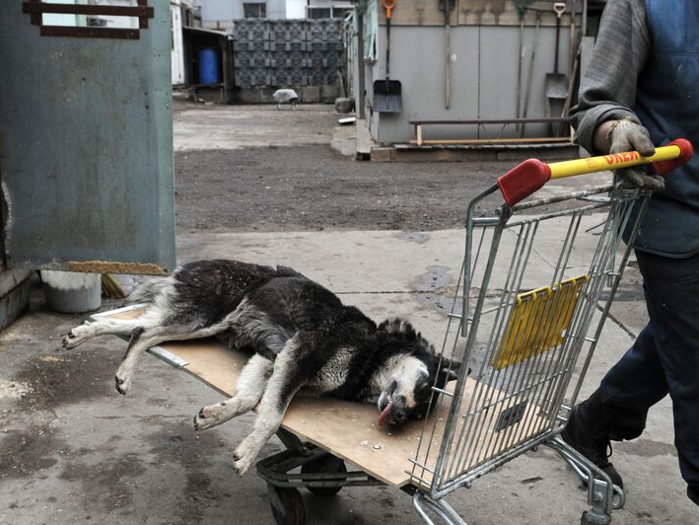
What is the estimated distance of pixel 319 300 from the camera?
3728 millimetres

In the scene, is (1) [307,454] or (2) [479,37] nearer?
(1) [307,454]

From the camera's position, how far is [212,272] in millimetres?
4016

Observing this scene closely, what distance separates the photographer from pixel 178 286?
155 inches

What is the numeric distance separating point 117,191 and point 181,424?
1998mm

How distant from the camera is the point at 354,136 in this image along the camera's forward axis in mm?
19950

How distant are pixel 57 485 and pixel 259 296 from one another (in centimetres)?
115

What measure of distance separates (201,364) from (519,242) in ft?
4.70

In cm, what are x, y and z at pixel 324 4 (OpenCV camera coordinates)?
(-101, -1067, 4092)

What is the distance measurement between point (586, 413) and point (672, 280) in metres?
0.80

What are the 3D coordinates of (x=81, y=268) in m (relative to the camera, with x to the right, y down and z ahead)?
(-1.69, 0.04, 6.17)

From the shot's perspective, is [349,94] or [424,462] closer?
[424,462]

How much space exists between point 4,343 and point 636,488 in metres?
3.78

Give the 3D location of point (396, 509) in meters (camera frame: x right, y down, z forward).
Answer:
(0.18, 0.96, 3.73)

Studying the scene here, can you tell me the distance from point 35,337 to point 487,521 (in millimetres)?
3417

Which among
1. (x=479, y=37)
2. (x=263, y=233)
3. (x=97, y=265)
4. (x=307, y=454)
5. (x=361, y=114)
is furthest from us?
(x=361, y=114)

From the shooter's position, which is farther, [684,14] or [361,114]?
[361,114]

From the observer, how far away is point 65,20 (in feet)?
22.6

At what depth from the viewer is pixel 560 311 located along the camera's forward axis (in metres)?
2.91

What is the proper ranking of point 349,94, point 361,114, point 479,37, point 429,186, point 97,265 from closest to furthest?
point 97,265 → point 429,186 → point 479,37 → point 361,114 → point 349,94

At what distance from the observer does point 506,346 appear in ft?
9.05

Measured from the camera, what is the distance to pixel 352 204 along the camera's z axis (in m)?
11.2

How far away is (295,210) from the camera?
35.0 feet
